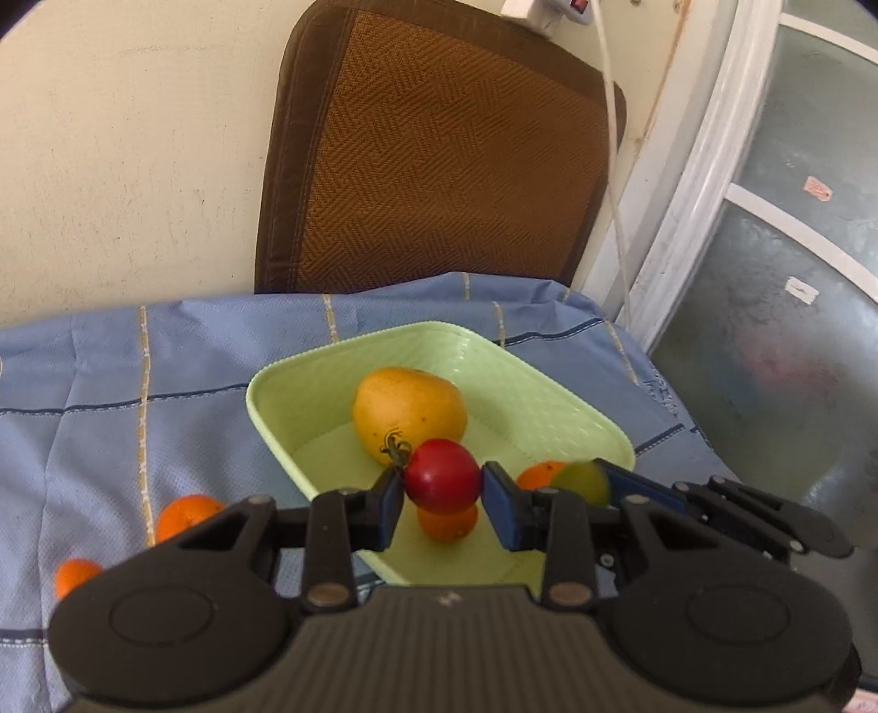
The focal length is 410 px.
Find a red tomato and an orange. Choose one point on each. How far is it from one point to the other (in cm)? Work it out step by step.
Red tomato: at (443, 479), depth ≈ 14.2 cm
Orange: at (187, 511), depth ≈ 14.4 cm
Difference across the image ≈ 11.3 cm
Depth difference = 14.4 − 14.2 = 0.2 cm
Straight-line distance = √(difference across the image² + depth difference²) = √(11.3² + 0.2²) = 11.3 cm
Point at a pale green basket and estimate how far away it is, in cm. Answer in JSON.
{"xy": [525, 419], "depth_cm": 27.8}
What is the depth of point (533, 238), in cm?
43.3
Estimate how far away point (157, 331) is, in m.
0.264
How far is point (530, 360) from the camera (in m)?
0.388
